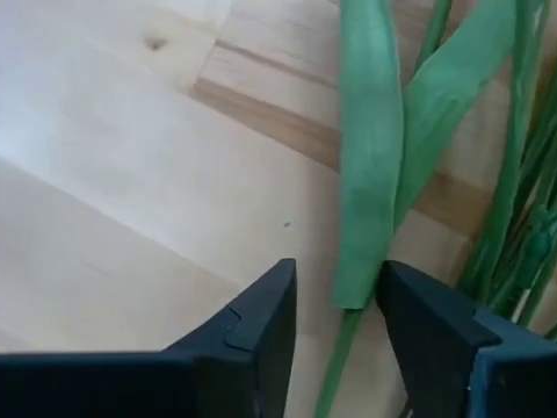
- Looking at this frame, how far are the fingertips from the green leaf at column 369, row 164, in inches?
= 1.4
